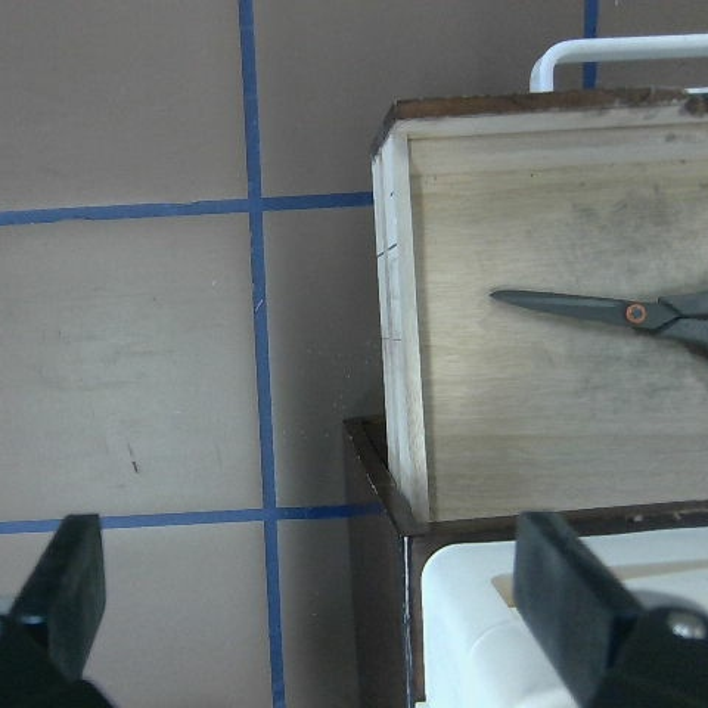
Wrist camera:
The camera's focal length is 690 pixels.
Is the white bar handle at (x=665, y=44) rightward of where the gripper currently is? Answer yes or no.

Yes.

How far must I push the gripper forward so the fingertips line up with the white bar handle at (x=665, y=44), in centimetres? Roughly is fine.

24 centimetres.

